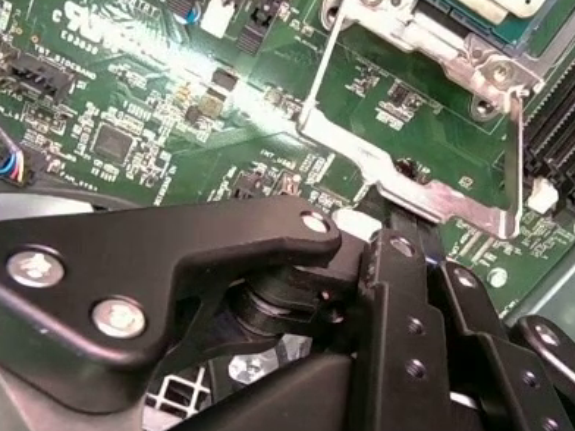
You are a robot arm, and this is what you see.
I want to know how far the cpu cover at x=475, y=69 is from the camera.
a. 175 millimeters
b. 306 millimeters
a
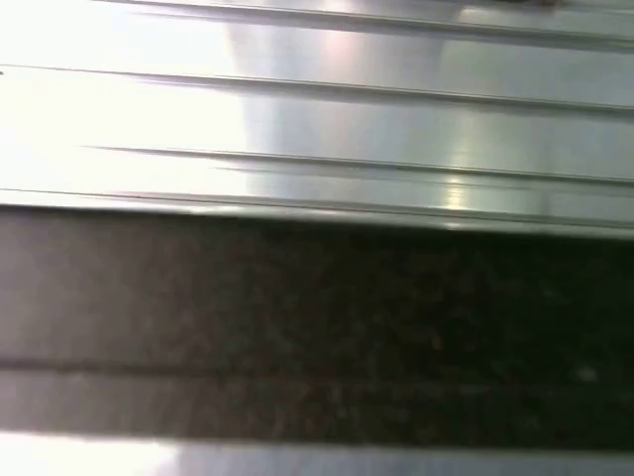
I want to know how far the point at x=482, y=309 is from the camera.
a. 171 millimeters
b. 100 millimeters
a
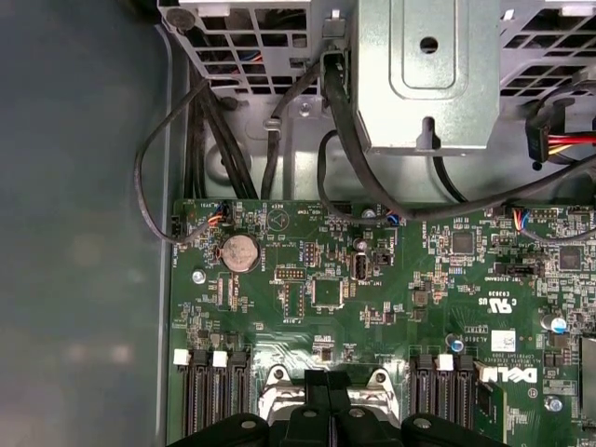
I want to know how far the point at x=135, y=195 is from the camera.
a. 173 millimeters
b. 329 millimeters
a
